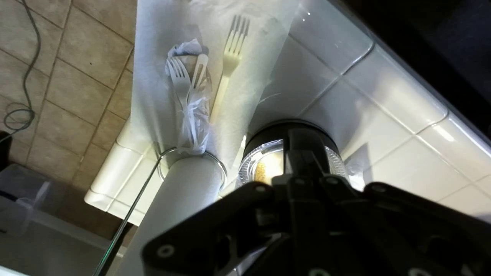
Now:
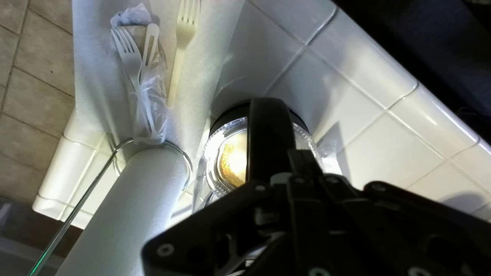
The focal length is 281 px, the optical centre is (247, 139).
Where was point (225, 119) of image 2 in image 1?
[261, 137]
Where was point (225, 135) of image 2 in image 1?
[263, 153]
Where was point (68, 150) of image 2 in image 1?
[119, 154]
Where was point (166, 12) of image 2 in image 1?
[215, 44]
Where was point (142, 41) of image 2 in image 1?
[192, 68]
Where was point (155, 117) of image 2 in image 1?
[198, 131]
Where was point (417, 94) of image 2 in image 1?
[447, 122]
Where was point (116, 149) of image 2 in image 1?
[160, 156]
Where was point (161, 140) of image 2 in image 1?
[201, 151]
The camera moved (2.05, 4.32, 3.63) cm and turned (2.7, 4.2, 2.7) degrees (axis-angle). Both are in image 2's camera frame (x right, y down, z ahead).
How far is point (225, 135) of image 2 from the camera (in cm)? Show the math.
Same point in image 1: (263, 153)
Lens distortion: small
Without the rotation = (263, 153) rotated by (-2.7, -4.2, -2.7) degrees = (243, 166)
Parallax in y = 166 - 135 = 31 px
Pixels from centre = 166 - 139 = 27 px
Depth = (focal length × move down - pixels from centre × move ahead) / parallax = (281 × 4.32 - 27 × 3.63) / 31 = (1213.92 - 98.01) / 31 = 1115.91 / 31 = 36.0 cm
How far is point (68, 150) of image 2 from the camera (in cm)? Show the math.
Same point in image 1: (119, 154)
Lens distortion: small
Without the rotation = (119, 154) rotated by (-2.7, -4.2, -2.7) degrees = (94, 175)
Parallax in x = 94 - 68 = 26 px
Pixels from centre = 94 - 247 = -153 px
Depth = (focal length × move right - pixels from centre × move ahead) / parallax = (281 × 2.05 - (-153) × 3.63) / 26 = (576.05 - (-555.39)) / 26 = 1131.44 / 26 = 43.5 cm
